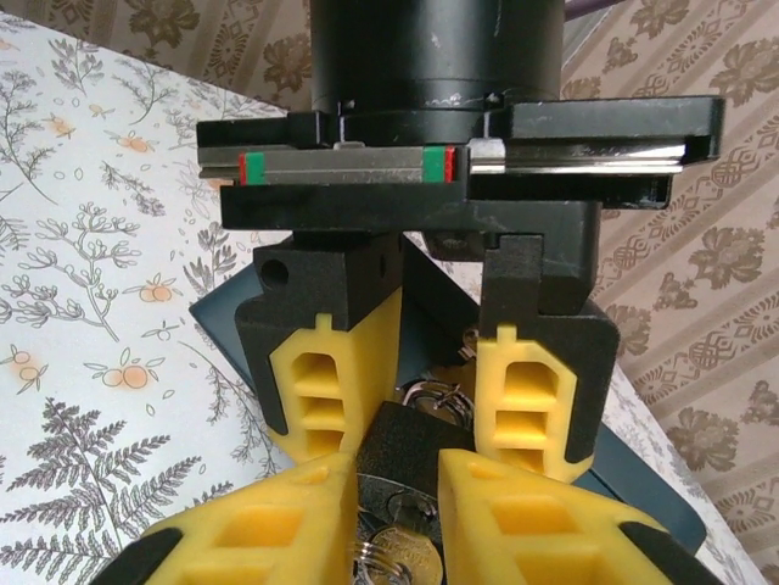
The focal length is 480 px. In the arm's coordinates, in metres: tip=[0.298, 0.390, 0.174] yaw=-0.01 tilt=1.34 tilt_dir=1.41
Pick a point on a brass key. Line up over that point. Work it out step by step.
Brass key: pixel (425, 558)
Spot straight below the gripper: (372, 495)
Error right in the picture ~ 0.016 m
Error up in the picture ~ -0.008 m
Picture right, in the arm's axes = (cos(yaw), sin(yaw)) = (cos(-0.01), sin(-0.01)) = (1.000, -0.010)
Picture up, in the arm's axes = (-sin(yaw), cos(yaw)) = (0.010, 1.000)
Move = error right * picture right + error up * picture up = 0.016 * (1.000, -0.010) + (-0.008) * (0.010, 1.000) = (0.016, -0.008) m
New position = tip + move = (0.298, 0.390) + (0.016, -0.008) = (0.314, 0.382) m
Distance to move = sqrt(0.016**2 + (-0.008)**2) = 0.018 m
Lined up before moving (within 0.02 m)? 0.018 < 0.02, so yes
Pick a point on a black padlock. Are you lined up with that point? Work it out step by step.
Black padlock: pixel (420, 446)
Spot straight below the gripper: (372, 495)
Error right in the picture ~ 0.010 m
Error up in the picture ~ 0.012 m
Picture right, in the arm's axes = (cos(yaw), sin(yaw)) = (cos(-0.01), sin(-0.01)) = (1.000, -0.010)
Picture up, in the arm's axes = (-sin(yaw), cos(yaw)) = (0.010, 1.000)
Move = error right * picture right + error up * picture up = 0.010 * (1.000, -0.010) + 0.012 * (0.010, 1.000) = (0.010, 0.012) m
New position = tip + move = (0.298, 0.390) + (0.010, 0.012) = (0.308, 0.402) m
Distance to move = sqrt(0.010**2 + 0.012**2) = 0.016 m
Lined up (within 0.02 m)? 0.016 < 0.02, so yes
